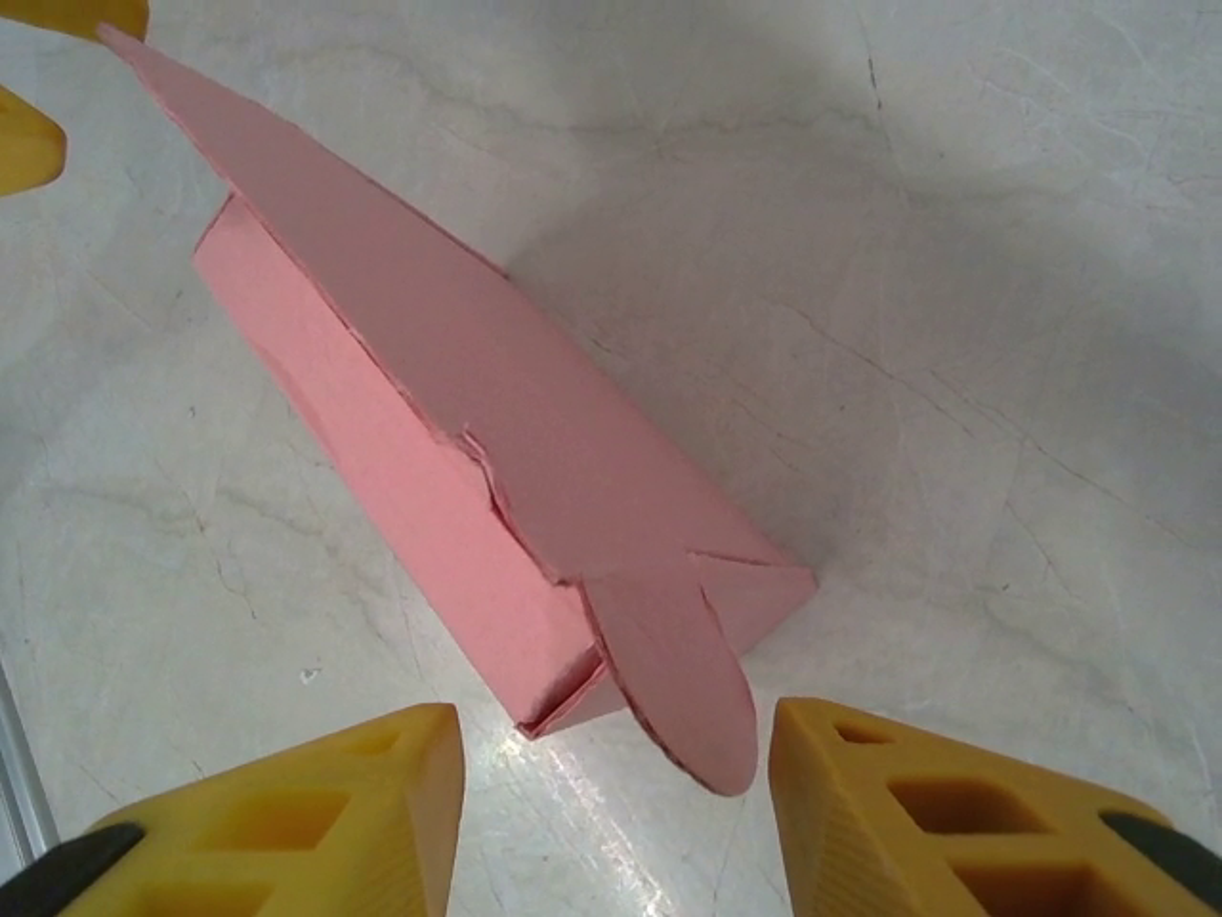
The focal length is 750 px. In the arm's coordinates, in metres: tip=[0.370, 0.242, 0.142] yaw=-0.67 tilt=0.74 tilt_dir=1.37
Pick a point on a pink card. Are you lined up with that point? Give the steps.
Pink card: pixel (592, 572)
Spot straight below the gripper: (790, 664)
Offset right in the picture ≈ 0.000 m
Offset up in the picture ≈ 0.021 m
Picture right, in the arm's axes = (cos(yaw), sin(yaw)) = (cos(-0.67), sin(-0.67)) = (0.784, -0.621)
Picture up, in the arm's axes = (-sin(yaw), cos(yaw)) = (0.621, 0.784)
Move = offset right · picture right + offset up · picture up = 0.000 · (0.784, -0.621) + 0.021 · (0.621, 0.784) = (0.013, 0.016) m
Target = tip + move = (0.370, 0.242) + (0.013, 0.016) = (0.383, 0.258) m
Distance to move = √(0.013² + 0.016²) = 0.021 m
Lined up (within 0.02 m)? 0.021 ≥ 0.02, so no
